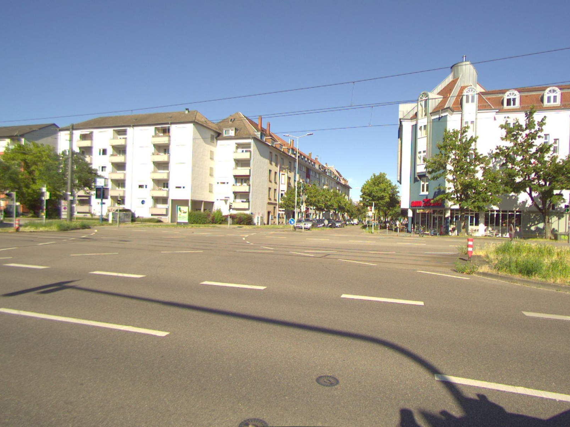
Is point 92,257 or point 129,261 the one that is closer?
point 129,261

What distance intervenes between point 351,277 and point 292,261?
2.84 m

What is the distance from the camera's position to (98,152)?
59.6m

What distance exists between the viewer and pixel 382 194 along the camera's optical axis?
59055mm

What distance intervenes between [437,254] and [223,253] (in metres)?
8.33

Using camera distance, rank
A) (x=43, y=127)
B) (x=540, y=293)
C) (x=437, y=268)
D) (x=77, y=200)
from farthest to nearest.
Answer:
(x=43, y=127)
(x=77, y=200)
(x=437, y=268)
(x=540, y=293)

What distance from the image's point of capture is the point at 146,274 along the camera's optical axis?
7927mm

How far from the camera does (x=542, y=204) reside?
38.1 m

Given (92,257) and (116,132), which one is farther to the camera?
(116,132)

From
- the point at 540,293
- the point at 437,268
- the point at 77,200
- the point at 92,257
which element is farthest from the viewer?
the point at 77,200

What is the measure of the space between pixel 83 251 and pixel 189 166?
42.8m

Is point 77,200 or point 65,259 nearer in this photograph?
point 65,259

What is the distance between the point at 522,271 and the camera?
8.30 metres

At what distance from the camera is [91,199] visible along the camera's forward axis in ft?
196

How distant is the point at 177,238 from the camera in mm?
18477

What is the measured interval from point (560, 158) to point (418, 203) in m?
14.7

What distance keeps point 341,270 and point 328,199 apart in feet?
234

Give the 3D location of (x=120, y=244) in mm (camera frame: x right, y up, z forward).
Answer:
(-6692, -1233, 14555)

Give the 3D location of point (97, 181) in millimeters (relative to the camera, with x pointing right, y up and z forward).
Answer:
(-21840, 3625, 41900)

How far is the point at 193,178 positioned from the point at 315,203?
32629mm

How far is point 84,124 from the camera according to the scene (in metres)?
60.0

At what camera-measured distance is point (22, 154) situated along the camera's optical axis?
5831cm

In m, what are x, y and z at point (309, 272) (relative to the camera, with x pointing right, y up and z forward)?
(0.61, -1.39, 8.64)
